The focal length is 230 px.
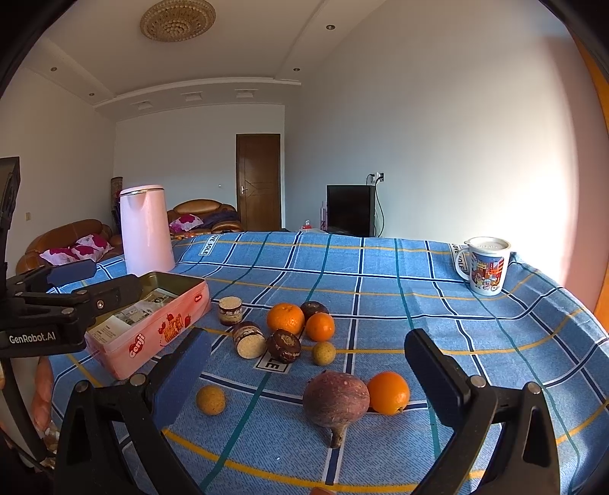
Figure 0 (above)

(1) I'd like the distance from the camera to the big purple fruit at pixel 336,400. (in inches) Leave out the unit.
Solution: 5.3
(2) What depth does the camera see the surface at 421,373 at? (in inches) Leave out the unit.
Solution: 3.2
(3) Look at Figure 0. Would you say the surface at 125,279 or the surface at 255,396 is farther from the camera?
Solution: surface at 255,396
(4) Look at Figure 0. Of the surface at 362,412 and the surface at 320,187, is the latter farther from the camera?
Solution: Yes.
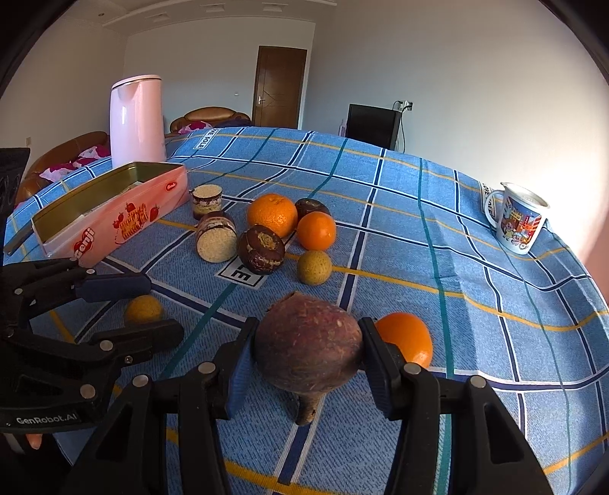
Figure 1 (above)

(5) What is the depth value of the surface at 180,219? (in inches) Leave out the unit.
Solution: 8.9
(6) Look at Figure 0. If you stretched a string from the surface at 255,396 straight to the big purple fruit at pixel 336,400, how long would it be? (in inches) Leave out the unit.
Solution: 3.4
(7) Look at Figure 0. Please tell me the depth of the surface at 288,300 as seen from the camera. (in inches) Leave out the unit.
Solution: 14.4
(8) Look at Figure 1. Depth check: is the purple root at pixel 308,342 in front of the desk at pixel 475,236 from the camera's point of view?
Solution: Yes.
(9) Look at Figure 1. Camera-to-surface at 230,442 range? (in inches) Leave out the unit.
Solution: 3.1
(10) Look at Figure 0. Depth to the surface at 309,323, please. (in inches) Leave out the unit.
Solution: 10.5
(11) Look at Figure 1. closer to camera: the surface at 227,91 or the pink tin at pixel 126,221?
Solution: pink tin at pixel 126,221
